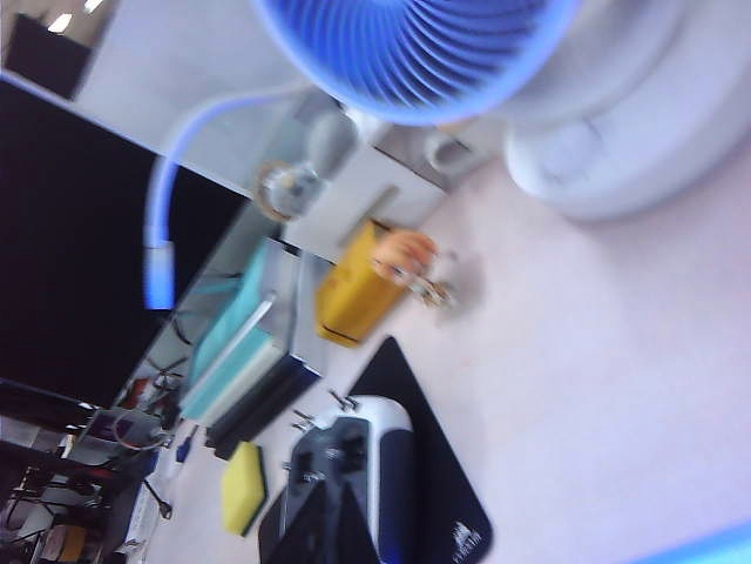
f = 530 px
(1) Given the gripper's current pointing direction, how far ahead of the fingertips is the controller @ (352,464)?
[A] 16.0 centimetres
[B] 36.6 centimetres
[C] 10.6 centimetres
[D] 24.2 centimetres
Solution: D
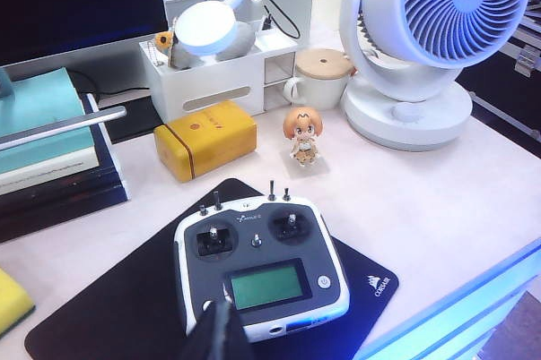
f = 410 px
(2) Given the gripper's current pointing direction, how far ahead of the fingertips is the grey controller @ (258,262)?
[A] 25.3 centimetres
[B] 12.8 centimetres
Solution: A
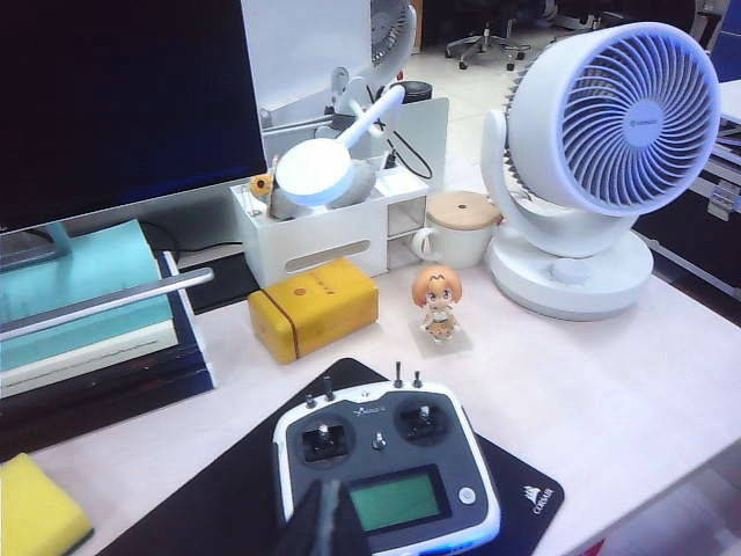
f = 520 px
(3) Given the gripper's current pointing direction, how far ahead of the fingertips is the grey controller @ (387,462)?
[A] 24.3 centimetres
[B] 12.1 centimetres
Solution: A
